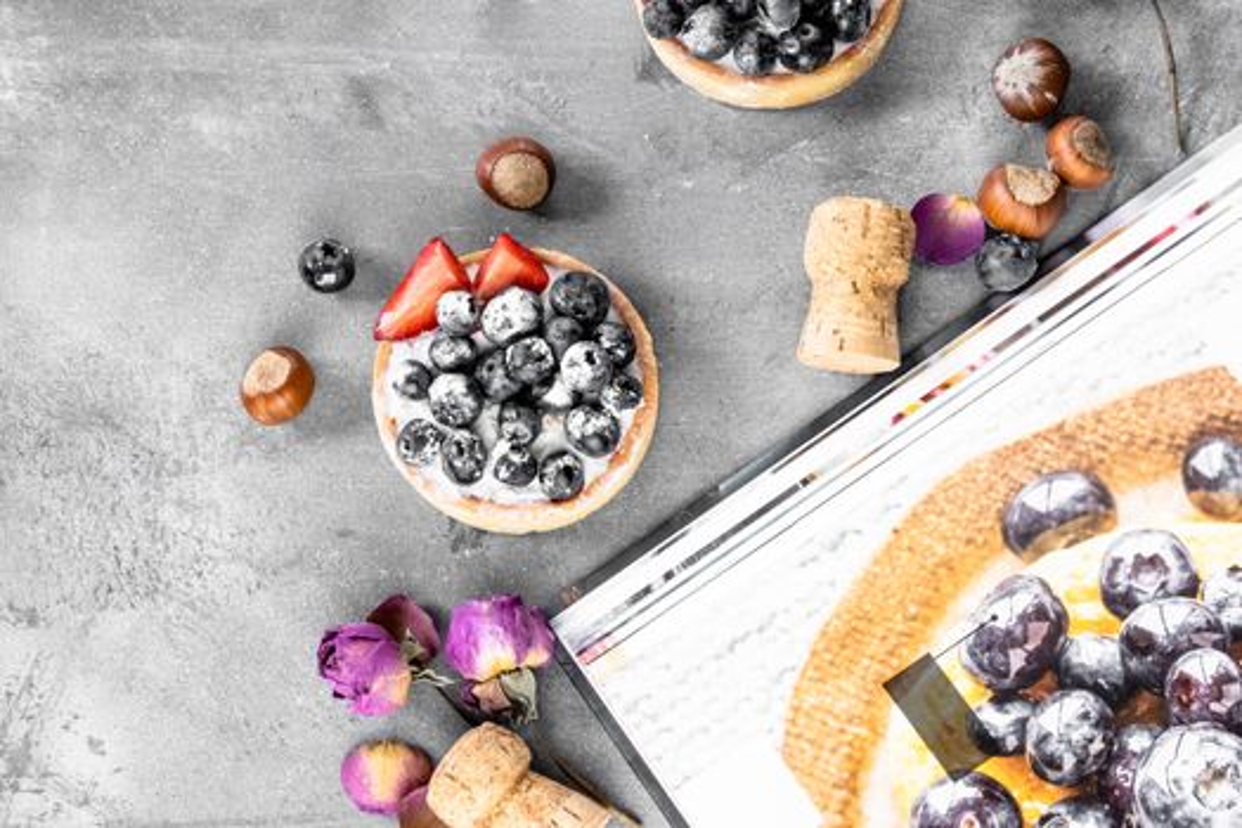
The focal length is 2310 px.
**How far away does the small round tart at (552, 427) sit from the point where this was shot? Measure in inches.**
24.7 in.

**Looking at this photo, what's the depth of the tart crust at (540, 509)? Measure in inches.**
24.7 in.

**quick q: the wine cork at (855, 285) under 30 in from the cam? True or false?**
True.

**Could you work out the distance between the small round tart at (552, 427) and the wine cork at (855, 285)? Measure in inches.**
3.6 in.

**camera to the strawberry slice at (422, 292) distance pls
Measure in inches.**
24.9 in.

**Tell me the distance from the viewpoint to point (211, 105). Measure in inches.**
26.3 in.

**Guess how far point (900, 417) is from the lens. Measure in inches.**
25.1 in.

